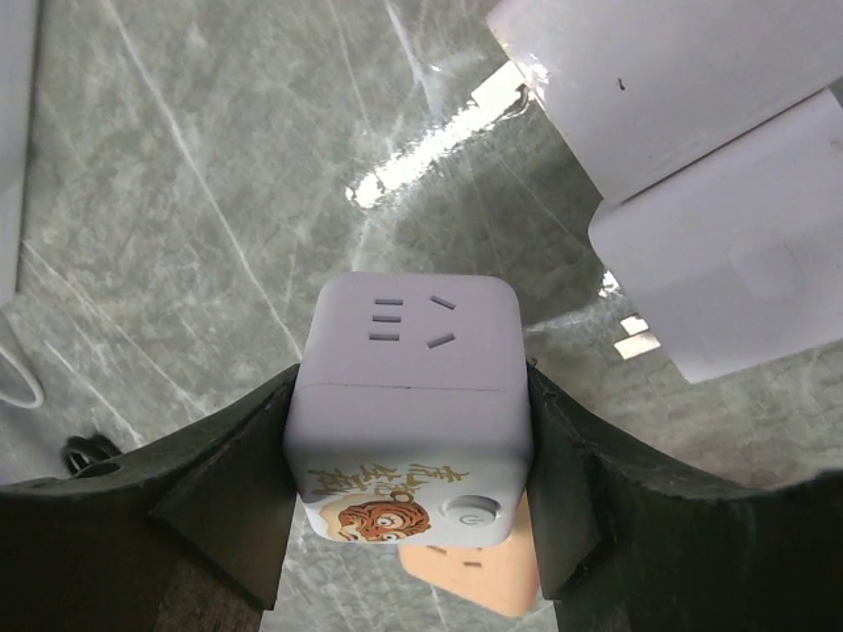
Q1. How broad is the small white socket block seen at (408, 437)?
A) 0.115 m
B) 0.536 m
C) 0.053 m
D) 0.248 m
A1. C)

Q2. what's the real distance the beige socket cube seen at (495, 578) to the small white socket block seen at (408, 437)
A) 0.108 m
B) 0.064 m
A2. A)

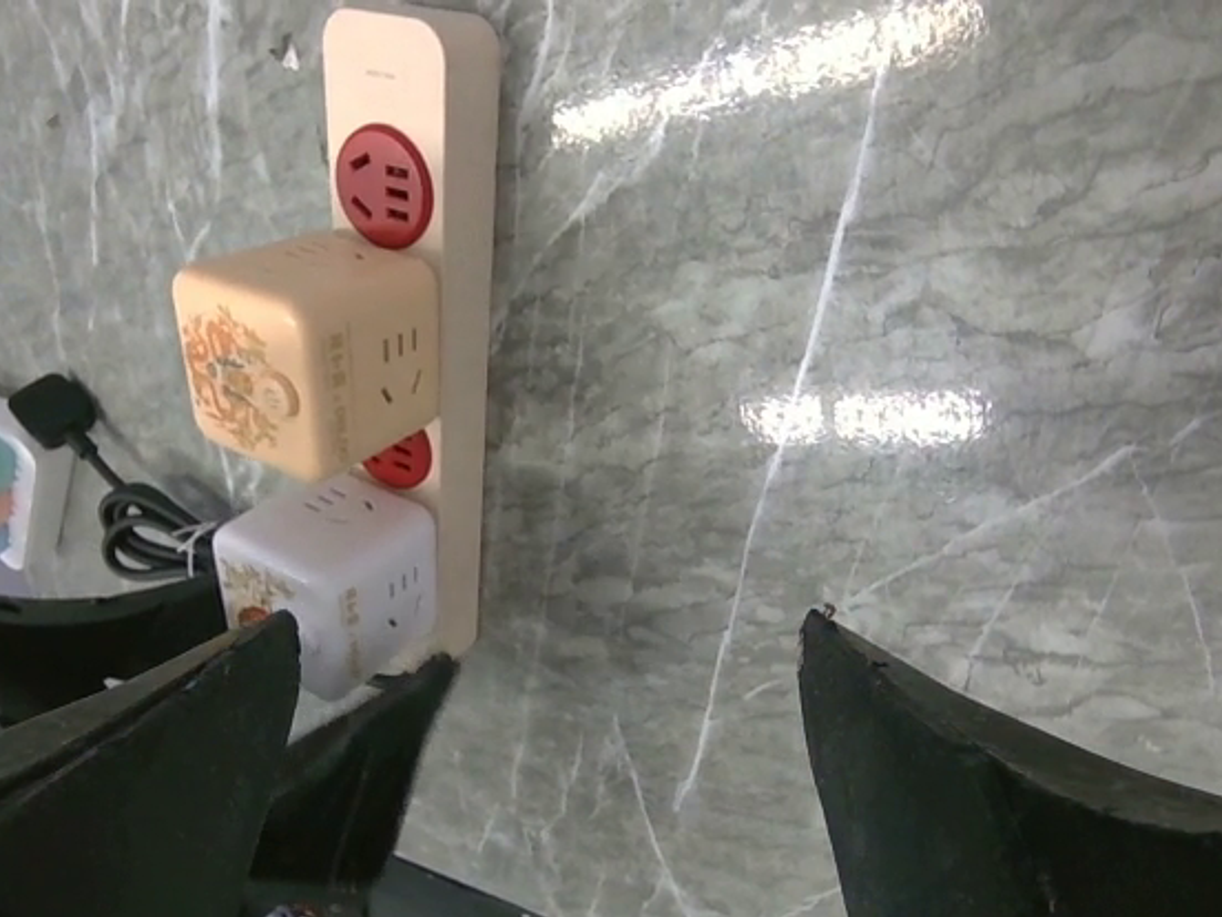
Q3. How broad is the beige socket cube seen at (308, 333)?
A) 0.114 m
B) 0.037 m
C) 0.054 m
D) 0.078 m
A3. D)

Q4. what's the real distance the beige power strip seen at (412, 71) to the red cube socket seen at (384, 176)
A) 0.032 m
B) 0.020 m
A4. A)

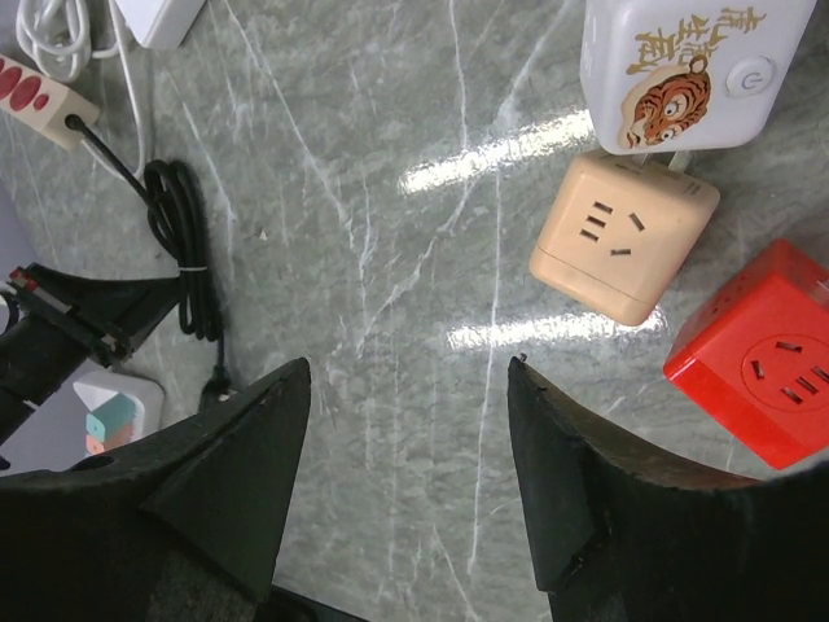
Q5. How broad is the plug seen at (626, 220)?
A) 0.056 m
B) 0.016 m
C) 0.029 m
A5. A)

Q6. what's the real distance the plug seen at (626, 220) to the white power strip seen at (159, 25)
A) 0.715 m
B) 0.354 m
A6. B)

